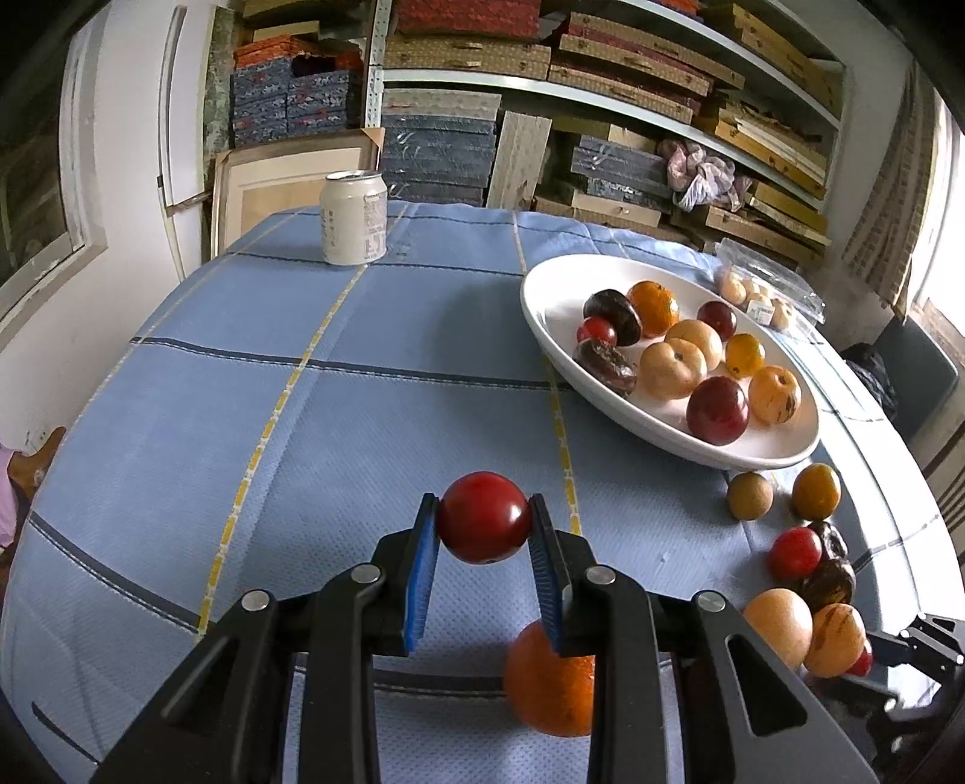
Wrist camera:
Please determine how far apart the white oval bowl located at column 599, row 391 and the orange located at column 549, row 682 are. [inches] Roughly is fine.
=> ~5 in
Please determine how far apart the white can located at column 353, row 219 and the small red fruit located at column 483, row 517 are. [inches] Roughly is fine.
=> ~11 in
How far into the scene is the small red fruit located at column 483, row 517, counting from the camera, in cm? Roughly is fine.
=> ~11 cm
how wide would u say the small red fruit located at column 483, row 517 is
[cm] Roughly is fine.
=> ~3 cm
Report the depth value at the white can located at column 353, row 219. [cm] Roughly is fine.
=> ~28 cm
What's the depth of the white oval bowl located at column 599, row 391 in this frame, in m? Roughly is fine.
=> ~0.17 m
